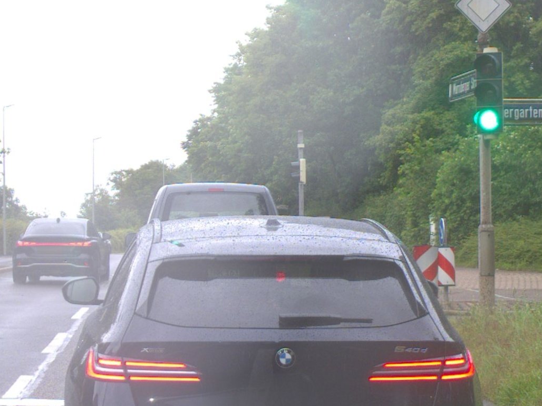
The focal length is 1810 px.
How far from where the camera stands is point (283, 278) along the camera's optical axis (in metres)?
7.24

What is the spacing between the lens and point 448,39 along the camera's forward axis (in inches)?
2292

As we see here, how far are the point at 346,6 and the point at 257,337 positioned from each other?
5865cm

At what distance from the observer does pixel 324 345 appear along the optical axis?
23.8 feet

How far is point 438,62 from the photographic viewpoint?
193 ft

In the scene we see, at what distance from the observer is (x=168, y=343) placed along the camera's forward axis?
7279 millimetres

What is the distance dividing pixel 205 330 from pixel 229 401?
30 cm

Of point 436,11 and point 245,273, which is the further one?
point 436,11

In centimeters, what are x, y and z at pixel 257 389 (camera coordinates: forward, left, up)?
(723, 5, -74)

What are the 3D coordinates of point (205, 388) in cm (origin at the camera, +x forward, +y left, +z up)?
(722, 26, -74)

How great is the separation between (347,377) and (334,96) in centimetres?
5623

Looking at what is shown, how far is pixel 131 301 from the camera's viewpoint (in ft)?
24.0

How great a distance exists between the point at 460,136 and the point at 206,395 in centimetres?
4897

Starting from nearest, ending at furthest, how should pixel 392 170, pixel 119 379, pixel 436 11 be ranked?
pixel 119 379 < pixel 436 11 < pixel 392 170

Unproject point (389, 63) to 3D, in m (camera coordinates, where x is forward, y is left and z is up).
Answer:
(64.38, -4.22, 4.93)

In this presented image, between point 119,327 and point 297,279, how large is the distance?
2.43 feet

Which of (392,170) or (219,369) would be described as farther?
(392,170)

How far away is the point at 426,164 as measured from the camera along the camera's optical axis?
53565 millimetres

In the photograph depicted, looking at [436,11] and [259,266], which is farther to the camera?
[436,11]

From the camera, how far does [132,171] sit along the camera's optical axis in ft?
23.5

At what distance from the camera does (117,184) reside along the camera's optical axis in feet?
23.8

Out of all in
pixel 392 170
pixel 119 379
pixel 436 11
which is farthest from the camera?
pixel 392 170

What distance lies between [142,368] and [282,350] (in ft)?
1.85
